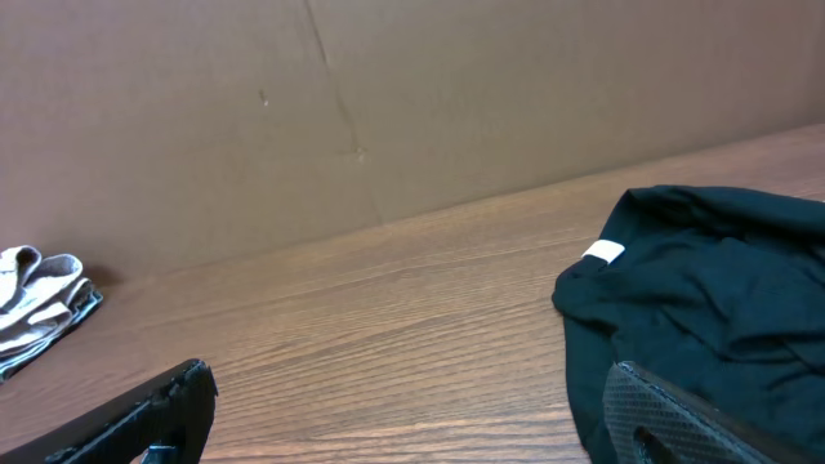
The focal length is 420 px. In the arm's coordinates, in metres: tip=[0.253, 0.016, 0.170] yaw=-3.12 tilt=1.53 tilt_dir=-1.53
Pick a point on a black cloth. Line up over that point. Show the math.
Black cloth: pixel (703, 304)
Spot straight below the gripper: below the picture
Error right in the picture: about 0.168 m
Error up in the picture: about 0.168 m
Picture right, in the arm's axes = (cos(yaw), sin(yaw)) = (cos(-3.12), sin(-3.12)) = (-1.000, -0.022)
Picture up, in the arm's axes = (-sin(yaw), cos(yaw)) = (0.022, -1.000)
Move = error right * picture right + error up * picture up = 0.168 * (-1.000, -0.022) + 0.168 * (0.022, -1.000) = (-0.164, -0.172) m
Target = tip + move = (0.253, 0.016) + (-0.164, -0.172) = (0.089, -0.156) m
Distance to move = sqrt((-0.164)^2 + (-0.172)^2) = 0.238 m
Lined up before moving (within 0.02 m)? 0.238 >= 0.02, so no
